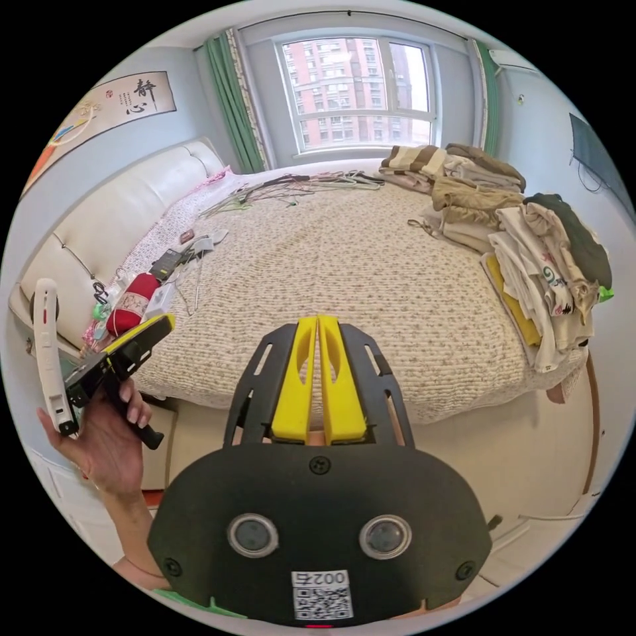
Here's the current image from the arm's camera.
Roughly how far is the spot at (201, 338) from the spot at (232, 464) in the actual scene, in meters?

0.46 metres.

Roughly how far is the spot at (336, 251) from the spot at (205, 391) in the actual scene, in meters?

0.53 metres.

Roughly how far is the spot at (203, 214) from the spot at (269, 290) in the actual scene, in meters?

1.03 metres.

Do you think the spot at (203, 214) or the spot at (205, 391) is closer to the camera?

The spot at (205, 391).

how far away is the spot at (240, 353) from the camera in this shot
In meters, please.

0.39 metres.

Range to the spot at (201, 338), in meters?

0.42 metres.

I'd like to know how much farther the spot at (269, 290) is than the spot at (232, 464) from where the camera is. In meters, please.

0.44 metres.

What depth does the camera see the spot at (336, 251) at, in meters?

0.54 metres.

